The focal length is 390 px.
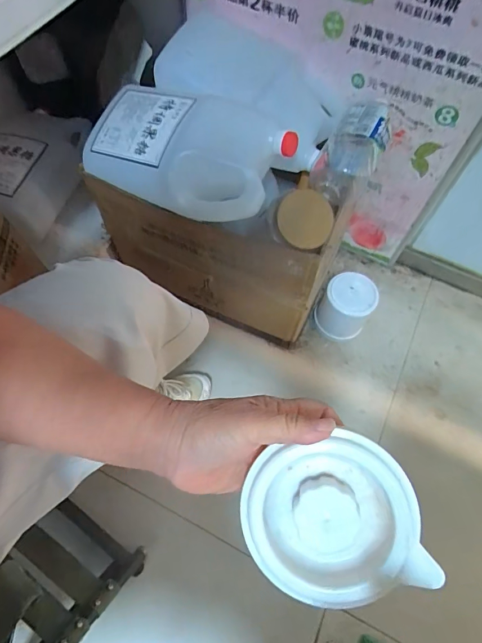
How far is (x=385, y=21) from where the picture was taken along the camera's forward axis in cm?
64.7

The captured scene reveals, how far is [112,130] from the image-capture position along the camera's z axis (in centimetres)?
63.5

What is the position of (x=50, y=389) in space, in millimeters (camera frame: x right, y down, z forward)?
(-135, 48, 274)

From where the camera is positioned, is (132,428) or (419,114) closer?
(132,428)

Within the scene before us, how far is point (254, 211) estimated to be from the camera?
58.4 cm

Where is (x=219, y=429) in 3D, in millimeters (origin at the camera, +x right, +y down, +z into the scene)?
(-14, 71, 252)

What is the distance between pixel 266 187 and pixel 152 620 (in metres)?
0.804

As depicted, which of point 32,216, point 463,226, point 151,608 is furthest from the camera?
point 463,226

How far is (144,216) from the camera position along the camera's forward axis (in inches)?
27.25

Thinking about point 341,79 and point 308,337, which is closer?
point 341,79

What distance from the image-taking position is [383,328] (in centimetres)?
93.6

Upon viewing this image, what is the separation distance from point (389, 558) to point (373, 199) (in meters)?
0.800

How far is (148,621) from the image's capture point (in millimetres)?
677

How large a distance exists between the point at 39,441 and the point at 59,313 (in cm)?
11.3

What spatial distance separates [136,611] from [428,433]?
0.668m

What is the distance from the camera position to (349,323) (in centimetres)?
89.4

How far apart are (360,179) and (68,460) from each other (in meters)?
0.624

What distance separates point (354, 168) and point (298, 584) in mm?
625

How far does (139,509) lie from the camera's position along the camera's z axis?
28.66 inches

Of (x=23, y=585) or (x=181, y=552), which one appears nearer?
(x=23, y=585)

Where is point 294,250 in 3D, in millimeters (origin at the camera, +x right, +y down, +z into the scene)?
(83, -111, 603)

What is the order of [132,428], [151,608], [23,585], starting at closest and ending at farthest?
[132,428]
[23,585]
[151,608]

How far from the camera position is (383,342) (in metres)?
0.921
